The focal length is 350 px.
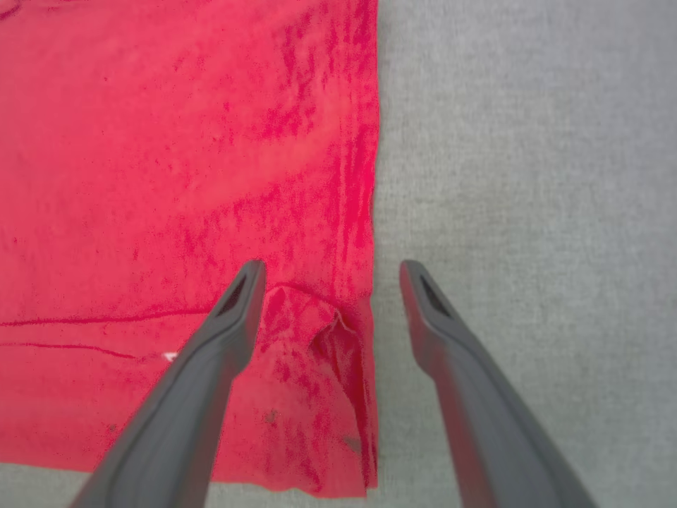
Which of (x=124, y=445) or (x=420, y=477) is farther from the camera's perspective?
(x=420, y=477)

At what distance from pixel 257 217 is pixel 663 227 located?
0.18 metres

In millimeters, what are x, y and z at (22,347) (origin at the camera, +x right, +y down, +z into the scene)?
(-147, 44, 152)

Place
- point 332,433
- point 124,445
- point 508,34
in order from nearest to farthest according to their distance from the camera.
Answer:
point 124,445 < point 332,433 < point 508,34

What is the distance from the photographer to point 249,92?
0.535 ft

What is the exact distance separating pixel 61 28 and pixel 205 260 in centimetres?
15.8

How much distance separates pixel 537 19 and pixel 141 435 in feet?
0.74

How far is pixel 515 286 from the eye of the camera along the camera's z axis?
150mm

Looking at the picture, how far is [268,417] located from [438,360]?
0.314ft

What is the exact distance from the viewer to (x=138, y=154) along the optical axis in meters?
0.16

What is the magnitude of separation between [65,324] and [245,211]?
0.10 metres

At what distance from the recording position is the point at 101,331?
152 mm

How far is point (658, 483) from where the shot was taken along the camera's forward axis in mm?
140

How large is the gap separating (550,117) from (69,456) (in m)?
0.27

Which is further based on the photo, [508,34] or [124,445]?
[508,34]

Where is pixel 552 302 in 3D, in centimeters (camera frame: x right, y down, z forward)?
(9.1, 2.0, 14.8)

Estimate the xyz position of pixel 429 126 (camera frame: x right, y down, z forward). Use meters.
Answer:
(0.041, -0.059, 0.159)

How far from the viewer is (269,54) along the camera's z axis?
0.16 m

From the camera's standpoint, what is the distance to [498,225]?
0.15 metres

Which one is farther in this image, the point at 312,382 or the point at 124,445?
the point at 312,382

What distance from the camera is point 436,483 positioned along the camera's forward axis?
0.471 feet

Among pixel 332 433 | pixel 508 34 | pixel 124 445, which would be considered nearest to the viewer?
pixel 124 445

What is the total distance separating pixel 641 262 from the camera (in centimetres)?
14.9
